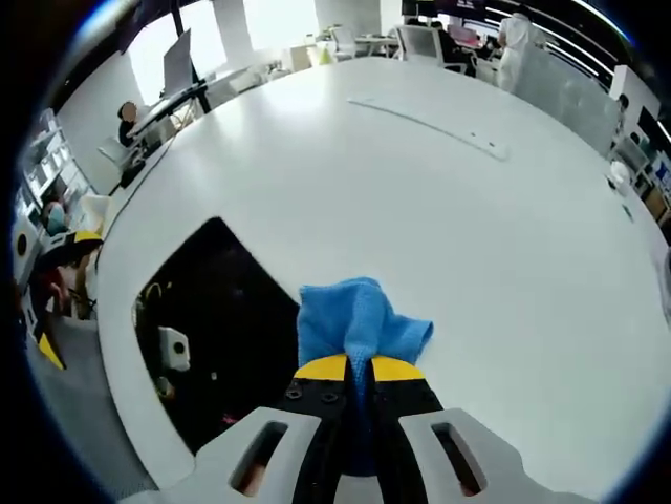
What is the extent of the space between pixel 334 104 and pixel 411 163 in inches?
9.27

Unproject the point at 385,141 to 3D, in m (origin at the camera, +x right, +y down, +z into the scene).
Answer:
(0.046, -0.150, 0.258)

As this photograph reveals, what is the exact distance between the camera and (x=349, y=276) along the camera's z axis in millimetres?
163

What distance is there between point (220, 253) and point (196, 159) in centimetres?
26.2

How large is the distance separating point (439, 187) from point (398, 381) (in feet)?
0.63

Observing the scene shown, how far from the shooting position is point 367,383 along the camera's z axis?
92mm

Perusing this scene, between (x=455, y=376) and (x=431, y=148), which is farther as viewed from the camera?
(x=431, y=148)

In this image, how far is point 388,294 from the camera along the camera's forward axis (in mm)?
154

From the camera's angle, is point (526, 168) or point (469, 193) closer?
point (469, 193)

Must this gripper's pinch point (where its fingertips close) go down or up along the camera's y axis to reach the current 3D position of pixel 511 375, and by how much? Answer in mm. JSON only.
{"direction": "down", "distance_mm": 30}

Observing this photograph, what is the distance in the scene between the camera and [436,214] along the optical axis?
0.619ft

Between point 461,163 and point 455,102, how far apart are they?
0.880 ft

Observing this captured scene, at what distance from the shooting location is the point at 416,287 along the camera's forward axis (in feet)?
0.51

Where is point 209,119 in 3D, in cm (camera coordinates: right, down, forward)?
(-38.9, -38.0, 43.1)

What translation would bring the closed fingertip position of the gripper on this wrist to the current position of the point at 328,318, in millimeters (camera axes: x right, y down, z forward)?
(-24, -20, -3)

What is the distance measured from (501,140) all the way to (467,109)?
0.405ft

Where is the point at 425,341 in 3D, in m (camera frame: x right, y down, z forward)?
(0.048, 0.054, 0.129)

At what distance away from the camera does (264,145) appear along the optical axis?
28.0 centimetres

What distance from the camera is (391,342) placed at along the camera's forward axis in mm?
111

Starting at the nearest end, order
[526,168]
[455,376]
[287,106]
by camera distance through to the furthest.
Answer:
[455,376] < [526,168] < [287,106]

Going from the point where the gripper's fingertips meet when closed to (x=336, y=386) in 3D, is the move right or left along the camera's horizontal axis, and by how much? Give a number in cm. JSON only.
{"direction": "left", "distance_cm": 1.7}

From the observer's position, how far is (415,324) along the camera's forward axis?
117mm

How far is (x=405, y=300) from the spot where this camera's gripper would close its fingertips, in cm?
4.3

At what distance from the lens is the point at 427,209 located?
0.632 ft

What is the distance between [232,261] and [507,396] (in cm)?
24.4

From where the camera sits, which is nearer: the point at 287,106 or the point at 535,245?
the point at 535,245

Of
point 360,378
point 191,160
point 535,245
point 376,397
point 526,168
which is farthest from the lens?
point 191,160
